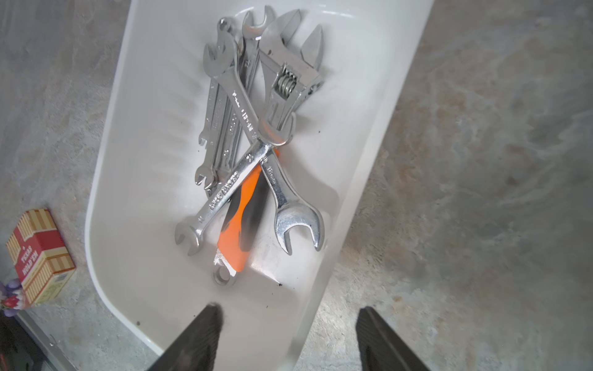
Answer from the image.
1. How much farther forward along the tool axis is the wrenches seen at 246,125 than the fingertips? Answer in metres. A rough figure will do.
0.11 metres
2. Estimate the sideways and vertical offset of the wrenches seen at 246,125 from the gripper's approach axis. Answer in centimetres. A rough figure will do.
left by 4 centimetres / up by 6 centimetres
